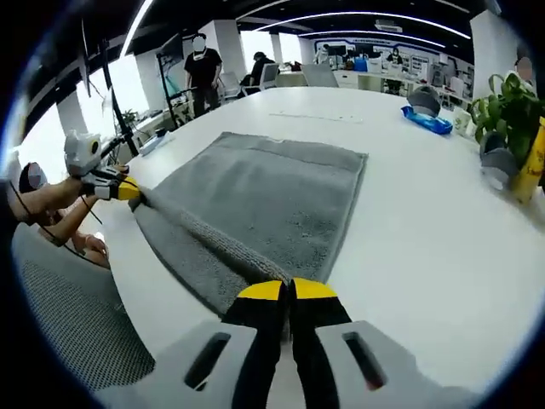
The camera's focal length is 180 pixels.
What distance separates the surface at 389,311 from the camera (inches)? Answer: 4.2 in
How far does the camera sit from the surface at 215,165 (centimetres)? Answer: 31.7 cm
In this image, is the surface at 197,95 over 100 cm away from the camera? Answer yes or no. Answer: Yes
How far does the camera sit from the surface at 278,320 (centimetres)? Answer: 6.6 cm
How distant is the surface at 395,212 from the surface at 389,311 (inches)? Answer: 4.6 in
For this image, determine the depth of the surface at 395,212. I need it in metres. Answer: 0.181 m
